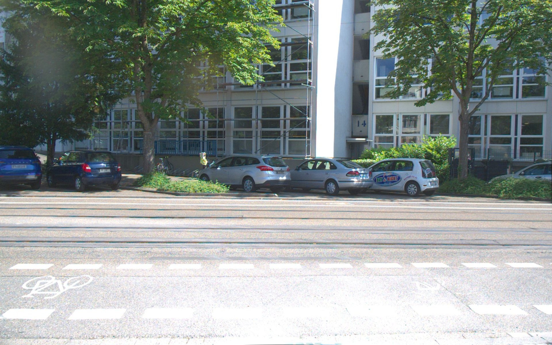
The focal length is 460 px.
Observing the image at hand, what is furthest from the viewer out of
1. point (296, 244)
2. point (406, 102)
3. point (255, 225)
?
point (406, 102)

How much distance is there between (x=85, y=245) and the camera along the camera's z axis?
7657 millimetres

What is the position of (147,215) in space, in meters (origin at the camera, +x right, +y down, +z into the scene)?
(-3.25, 1.06, 11.36)

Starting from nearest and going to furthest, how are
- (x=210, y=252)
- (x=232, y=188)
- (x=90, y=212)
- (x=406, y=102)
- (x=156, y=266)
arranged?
(x=156, y=266) → (x=210, y=252) → (x=90, y=212) → (x=232, y=188) → (x=406, y=102)

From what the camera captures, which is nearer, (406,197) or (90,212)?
(90,212)

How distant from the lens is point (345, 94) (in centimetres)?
3188

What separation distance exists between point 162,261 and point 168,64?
539 inches

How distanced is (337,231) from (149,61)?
1316 cm

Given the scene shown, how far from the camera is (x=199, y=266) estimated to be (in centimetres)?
654

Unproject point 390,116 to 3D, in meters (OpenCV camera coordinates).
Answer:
(8.25, -3.83, 34.77)

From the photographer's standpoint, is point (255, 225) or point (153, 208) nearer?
point (255, 225)

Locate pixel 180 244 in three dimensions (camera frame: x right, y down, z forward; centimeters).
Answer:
(-168, 120, 777)

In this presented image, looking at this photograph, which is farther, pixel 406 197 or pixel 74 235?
pixel 406 197

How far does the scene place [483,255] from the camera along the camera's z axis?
736 centimetres

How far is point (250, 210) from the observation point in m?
12.5

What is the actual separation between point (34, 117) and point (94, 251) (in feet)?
58.1

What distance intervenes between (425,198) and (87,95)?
613 inches

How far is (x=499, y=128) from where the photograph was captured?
35012 millimetres

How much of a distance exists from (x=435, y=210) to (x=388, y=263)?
716 centimetres

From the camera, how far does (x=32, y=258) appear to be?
6832 mm

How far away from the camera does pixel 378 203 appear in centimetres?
1509

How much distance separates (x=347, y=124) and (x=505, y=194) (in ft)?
50.6

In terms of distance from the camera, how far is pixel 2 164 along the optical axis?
16690 millimetres
